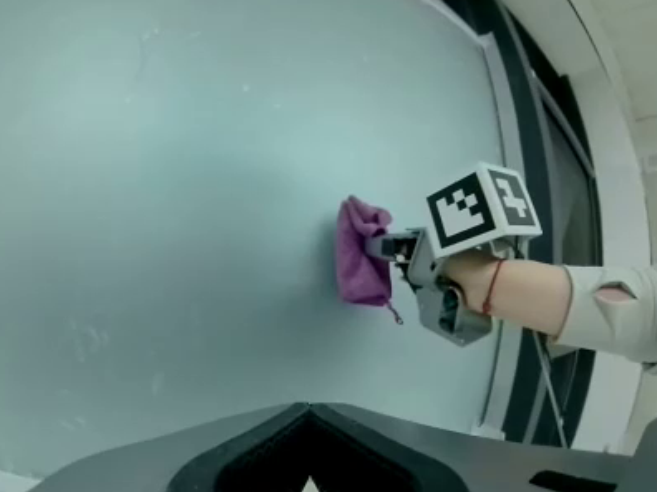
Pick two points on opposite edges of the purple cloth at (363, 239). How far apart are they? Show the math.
True size ≈ 13.1 cm
Edges: (362, 303), (364, 202)
Size in pixels = sqrt((364 - 362)^2 + (303 - 202)^2) = 101 px
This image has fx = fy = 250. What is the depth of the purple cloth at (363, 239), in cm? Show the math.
Distance from the camera = focal length * true size / size in pixels = 250 * 13.1 / 101 = 32.4 cm
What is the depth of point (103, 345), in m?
0.234
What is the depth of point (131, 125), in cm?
23.8
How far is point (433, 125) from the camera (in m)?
0.418
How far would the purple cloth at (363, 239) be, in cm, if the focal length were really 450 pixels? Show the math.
Distance from the camera = focal length * true size / size in pixels = 450 * 13.1 / 101 = 58.4 cm
